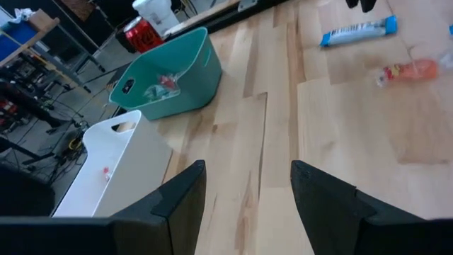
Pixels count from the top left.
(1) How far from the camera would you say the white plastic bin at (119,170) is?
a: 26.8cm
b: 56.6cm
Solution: a
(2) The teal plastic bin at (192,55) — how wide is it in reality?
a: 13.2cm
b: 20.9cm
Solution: b
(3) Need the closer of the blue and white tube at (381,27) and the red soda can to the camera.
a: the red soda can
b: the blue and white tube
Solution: b
